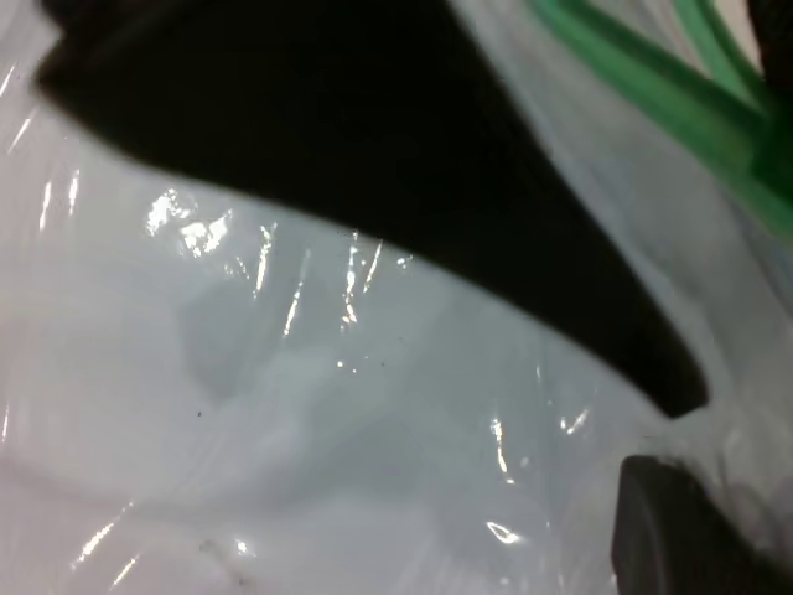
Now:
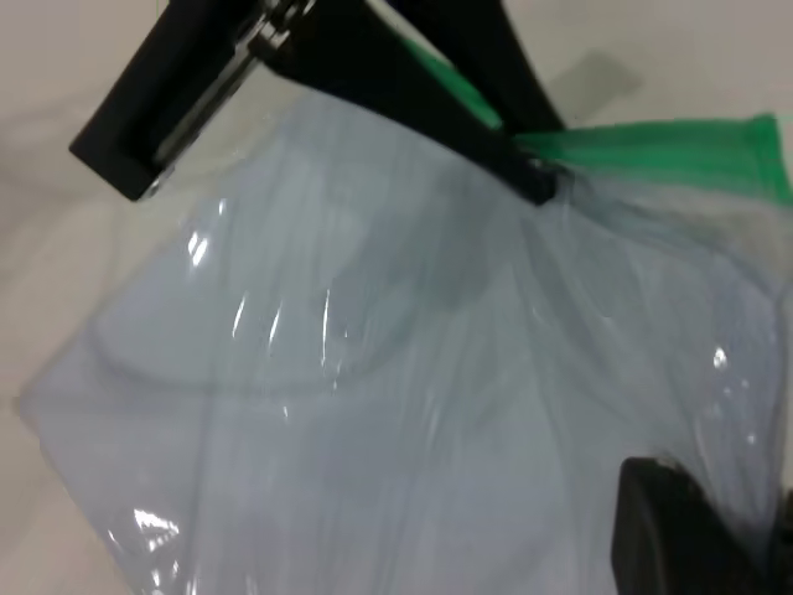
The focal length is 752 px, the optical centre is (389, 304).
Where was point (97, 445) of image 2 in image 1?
out of view
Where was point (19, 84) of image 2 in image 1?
out of view
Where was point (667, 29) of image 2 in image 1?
out of view
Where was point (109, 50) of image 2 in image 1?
out of view
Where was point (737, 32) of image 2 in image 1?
out of view
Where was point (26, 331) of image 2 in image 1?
out of view
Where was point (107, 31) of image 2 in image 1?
out of view
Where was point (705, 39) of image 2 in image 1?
out of view
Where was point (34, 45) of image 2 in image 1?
out of view
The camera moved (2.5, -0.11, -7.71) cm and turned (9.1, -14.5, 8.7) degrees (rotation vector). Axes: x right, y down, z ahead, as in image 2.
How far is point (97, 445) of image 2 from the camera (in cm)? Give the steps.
Same point in image 1: out of view, so can't triangulate
Estimated depth ≈ 31.2 cm
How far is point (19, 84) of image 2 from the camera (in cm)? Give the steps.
Same point in image 1: out of view, so can't triangulate
Estimated depth ≈ 42.6 cm
